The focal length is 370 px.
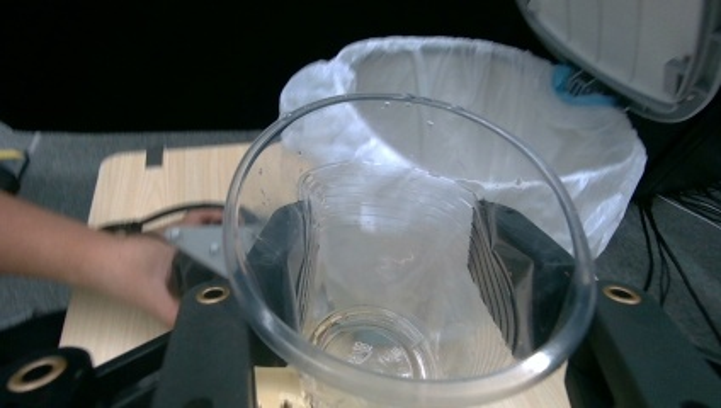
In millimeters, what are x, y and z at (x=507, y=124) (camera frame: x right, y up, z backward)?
(143, 76, -358)

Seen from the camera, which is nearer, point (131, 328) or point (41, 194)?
point (131, 328)

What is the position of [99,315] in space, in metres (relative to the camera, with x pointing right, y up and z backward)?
(-0.251, -0.108, -0.354)

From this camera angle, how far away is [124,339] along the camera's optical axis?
0.34 m

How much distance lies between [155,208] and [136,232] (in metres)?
0.14

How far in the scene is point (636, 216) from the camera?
1562 mm

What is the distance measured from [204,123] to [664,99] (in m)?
1.31

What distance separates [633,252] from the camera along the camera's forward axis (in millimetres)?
1415

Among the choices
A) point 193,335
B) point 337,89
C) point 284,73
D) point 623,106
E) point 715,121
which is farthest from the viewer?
point 715,121

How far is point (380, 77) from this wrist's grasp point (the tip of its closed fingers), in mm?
244

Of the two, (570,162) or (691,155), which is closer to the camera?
(570,162)

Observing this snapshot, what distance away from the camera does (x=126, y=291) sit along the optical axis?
30.8 cm

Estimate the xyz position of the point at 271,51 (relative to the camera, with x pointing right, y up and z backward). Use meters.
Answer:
(-0.267, 0.457, -1.109)

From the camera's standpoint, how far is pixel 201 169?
1.685 ft

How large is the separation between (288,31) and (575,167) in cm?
97.6

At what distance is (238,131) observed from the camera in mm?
1354

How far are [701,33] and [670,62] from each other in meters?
0.03

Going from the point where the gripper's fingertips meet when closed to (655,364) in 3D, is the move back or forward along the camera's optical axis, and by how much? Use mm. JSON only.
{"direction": "back", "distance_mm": 58}

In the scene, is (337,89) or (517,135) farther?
(517,135)

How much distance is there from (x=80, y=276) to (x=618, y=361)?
14.97 inches

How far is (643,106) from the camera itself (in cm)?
25.5

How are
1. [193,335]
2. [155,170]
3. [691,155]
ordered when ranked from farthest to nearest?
1. [691,155]
2. [155,170]
3. [193,335]

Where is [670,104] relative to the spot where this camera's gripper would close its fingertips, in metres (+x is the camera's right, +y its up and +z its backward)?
(0.185, 0.068, -0.116)

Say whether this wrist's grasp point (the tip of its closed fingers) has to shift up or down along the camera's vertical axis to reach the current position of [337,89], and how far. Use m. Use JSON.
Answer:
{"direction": "up", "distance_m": 0.082}

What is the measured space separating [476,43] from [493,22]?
35.42 inches

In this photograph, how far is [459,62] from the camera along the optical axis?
0.34 m

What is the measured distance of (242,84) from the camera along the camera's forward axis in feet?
3.90
